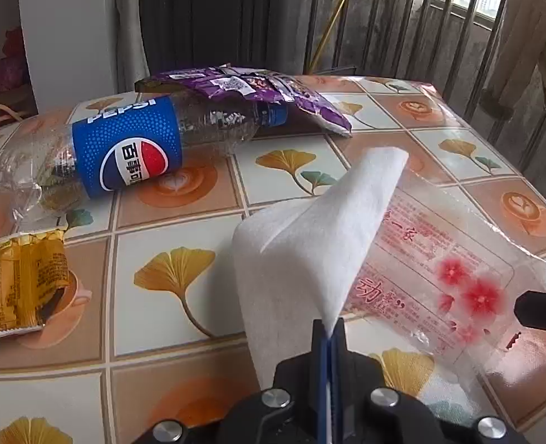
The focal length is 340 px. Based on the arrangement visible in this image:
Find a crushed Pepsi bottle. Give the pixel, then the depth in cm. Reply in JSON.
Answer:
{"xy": [127, 146], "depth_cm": 22.0}

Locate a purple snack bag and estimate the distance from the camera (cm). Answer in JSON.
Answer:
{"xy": [260, 91], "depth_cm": 24.5}

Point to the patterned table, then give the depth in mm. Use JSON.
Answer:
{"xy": [165, 298], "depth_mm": 186}

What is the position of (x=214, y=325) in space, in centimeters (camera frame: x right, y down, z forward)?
(-3.2, 5.4, 17.5)

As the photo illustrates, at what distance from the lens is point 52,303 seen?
170 mm

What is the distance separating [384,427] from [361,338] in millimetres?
107

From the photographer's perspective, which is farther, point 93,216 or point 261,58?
point 261,58

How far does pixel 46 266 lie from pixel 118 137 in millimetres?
97

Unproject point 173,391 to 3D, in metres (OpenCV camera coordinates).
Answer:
(-0.050, 0.079, 0.146)

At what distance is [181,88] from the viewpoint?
9.60 inches

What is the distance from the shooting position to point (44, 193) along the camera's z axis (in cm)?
23.0

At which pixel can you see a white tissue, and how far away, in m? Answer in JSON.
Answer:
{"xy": [311, 241], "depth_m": 0.131}

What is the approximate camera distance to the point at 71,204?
0.232 meters

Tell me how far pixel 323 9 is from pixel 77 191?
1.575m

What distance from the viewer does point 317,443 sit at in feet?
0.208

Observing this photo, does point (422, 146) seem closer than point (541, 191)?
Yes

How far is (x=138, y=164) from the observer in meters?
0.230

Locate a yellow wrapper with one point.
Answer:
(23, 281)

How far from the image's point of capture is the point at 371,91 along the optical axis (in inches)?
16.87

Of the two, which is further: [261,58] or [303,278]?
[261,58]

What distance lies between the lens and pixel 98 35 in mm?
795

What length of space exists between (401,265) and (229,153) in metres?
0.159
